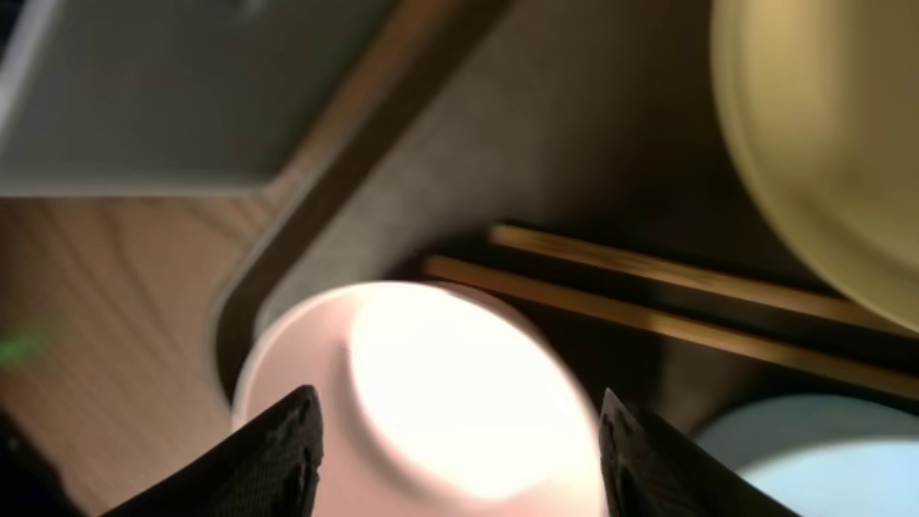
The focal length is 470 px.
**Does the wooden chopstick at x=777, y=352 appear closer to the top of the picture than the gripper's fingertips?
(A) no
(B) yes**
(B)

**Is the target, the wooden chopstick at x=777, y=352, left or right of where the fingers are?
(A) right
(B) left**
(A)

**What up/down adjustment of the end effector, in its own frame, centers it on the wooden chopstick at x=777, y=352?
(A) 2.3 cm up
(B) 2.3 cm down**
(B)

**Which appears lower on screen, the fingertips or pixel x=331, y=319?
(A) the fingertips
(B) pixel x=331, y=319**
(A)

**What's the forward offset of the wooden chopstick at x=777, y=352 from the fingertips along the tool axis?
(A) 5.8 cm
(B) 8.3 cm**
(A)

